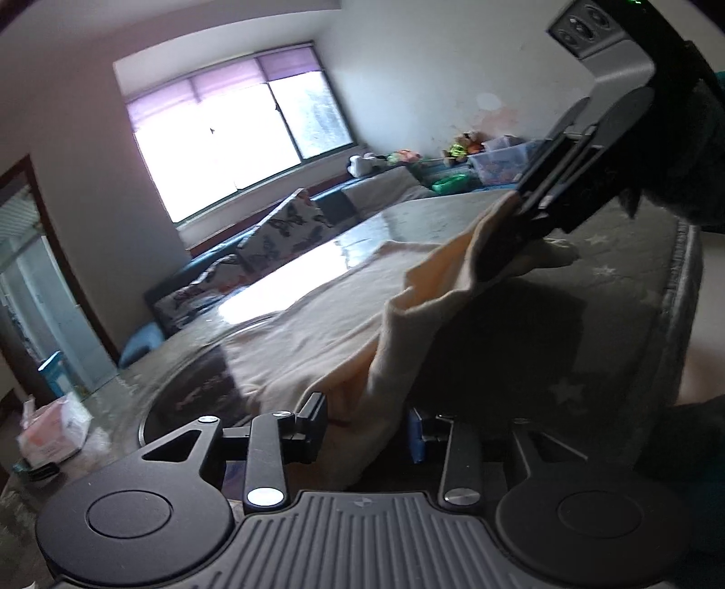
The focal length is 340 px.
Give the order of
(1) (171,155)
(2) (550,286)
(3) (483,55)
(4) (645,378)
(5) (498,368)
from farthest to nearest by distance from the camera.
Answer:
1. (1) (171,155)
2. (3) (483,55)
3. (2) (550,286)
4. (5) (498,368)
5. (4) (645,378)

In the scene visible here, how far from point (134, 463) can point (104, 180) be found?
2.36 metres

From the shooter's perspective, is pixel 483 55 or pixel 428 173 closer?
pixel 483 55

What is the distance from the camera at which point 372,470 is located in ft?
0.53

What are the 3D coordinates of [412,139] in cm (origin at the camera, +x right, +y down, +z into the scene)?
(41.2, -156.4, 261.8)

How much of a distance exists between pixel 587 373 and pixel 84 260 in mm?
2382

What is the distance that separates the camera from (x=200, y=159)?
2439 mm

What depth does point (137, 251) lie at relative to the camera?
5.768 feet

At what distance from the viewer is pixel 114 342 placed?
5.682 ft

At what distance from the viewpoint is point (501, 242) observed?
0.15 metres

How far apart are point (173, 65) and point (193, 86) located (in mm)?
330

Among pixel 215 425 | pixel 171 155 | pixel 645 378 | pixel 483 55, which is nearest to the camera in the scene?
pixel 215 425

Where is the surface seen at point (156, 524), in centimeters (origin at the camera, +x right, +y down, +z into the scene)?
(-3.7, 3.6, 4.3)

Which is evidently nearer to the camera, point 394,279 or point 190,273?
point 394,279

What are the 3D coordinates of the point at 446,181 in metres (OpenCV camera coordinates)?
(0.569, -0.962, 2.179)

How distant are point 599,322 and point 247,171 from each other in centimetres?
308.5

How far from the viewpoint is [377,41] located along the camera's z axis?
2.13m

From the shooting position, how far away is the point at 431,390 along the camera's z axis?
195 mm

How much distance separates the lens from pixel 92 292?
1.62 meters

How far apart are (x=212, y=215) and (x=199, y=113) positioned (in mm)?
1000

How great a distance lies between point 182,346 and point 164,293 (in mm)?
1592

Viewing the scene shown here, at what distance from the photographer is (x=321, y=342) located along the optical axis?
0.994 feet
